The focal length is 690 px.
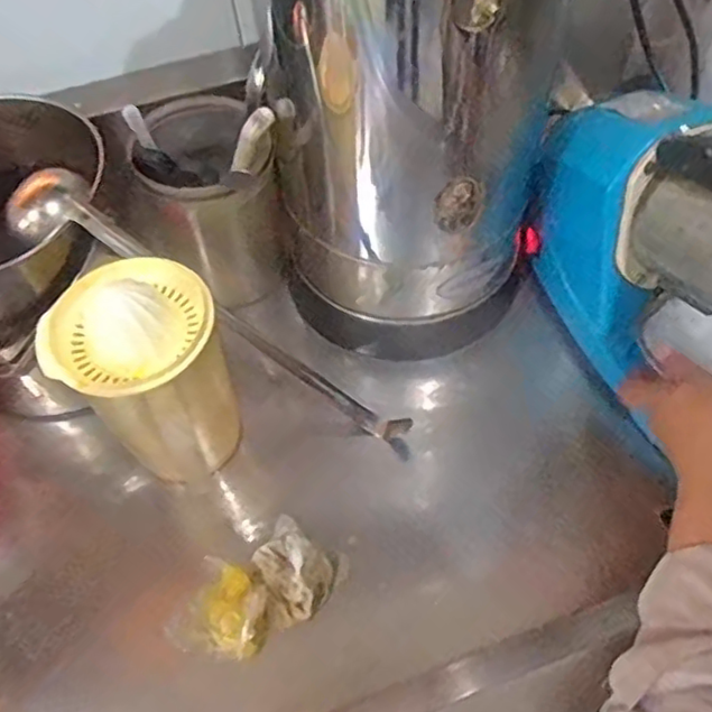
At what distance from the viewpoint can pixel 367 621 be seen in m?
0.69

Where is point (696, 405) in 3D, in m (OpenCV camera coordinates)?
(0.227, 0.033, 0.459)

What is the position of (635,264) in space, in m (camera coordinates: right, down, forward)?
(0.229, -0.076, 0.563)

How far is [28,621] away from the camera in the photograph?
531 millimetres

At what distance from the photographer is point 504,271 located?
620 millimetres

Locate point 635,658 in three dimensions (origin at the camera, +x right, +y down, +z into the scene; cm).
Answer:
(14.8, 16.1, 36.8)

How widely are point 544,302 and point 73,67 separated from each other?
19.23 inches

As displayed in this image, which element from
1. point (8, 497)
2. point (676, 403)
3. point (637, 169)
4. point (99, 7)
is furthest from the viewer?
point (8, 497)

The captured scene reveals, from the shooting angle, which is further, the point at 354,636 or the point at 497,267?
the point at 354,636

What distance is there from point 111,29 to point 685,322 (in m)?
0.55

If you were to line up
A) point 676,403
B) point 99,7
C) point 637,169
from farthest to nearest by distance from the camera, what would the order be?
point 99,7 → point 637,169 → point 676,403

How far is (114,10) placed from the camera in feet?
1.93

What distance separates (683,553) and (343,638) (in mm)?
379

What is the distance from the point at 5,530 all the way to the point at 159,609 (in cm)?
16.6

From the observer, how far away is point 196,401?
545 millimetres

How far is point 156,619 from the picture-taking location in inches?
23.83

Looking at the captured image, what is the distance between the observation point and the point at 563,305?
2.074ft

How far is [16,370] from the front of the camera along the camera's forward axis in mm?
536

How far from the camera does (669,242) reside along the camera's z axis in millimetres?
513

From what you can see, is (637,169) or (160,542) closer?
(637,169)

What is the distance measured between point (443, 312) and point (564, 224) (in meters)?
0.13

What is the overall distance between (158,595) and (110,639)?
6.5 cm
